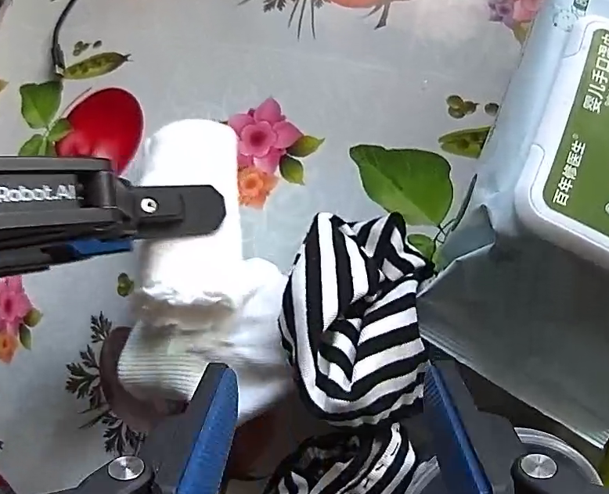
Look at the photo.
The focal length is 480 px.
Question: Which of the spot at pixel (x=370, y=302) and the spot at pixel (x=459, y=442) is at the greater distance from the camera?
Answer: The spot at pixel (x=370, y=302).

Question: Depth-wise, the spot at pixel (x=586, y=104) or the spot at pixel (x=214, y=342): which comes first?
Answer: The spot at pixel (x=586, y=104).

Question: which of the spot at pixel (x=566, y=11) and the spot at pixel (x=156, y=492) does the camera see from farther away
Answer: The spot at pixel (x=566, y=11).

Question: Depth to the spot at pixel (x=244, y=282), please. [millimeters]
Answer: Roughly 177 mm.

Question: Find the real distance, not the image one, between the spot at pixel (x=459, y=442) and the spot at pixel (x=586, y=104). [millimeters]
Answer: Roughly 117 mm.

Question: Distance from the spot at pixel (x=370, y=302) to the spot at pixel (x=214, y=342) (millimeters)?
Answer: Roughly 59 mm.

